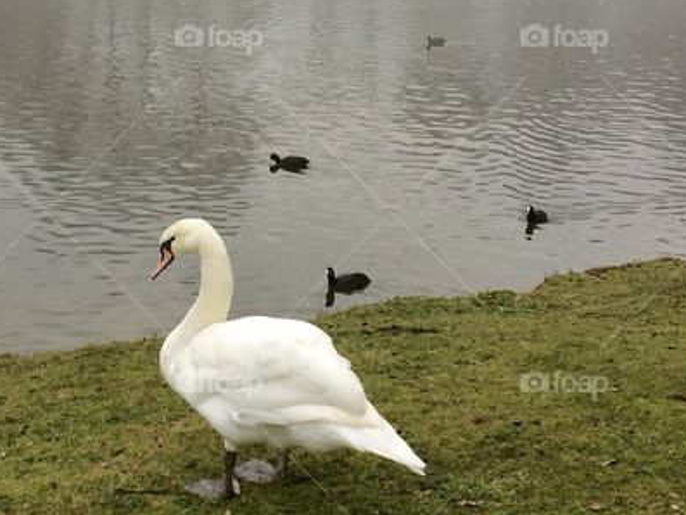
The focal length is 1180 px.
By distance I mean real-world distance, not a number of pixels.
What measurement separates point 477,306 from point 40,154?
31.5 ft

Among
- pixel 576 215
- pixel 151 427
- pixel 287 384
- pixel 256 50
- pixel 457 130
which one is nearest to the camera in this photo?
pixel 287 384

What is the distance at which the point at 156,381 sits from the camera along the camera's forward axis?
8506mm

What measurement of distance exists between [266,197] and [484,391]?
8.79 m

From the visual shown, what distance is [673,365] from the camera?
824 centimetres

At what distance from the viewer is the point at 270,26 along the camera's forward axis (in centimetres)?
2938

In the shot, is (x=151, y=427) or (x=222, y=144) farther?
(x=222, y=144)

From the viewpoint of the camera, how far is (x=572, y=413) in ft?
24.1

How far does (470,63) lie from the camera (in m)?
26.3

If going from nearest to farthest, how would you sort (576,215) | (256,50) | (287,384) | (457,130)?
(287,384), (576,215), (457,130), (256,50)

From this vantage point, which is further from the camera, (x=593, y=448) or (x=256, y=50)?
(x=256, y=50)

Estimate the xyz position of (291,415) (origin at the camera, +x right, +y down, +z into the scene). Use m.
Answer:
(-0.26, 0.77, 5.88)

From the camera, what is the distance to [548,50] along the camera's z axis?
28.0 metres

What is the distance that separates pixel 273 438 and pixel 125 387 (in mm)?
2576

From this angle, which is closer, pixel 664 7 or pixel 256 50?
pixel 256 50

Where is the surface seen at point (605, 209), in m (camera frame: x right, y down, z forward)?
(3.49, -0.67, 16.49)

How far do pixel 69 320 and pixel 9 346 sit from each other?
779 millimetres

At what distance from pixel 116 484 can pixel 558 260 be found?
28.8 ft

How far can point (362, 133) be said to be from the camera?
65.4 ft

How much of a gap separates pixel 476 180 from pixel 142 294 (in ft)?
21.3

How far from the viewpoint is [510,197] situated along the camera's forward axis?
16.7 m

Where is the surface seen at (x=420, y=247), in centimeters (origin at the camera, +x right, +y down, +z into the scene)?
(92, -13, 1469)

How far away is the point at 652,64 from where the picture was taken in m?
27.1
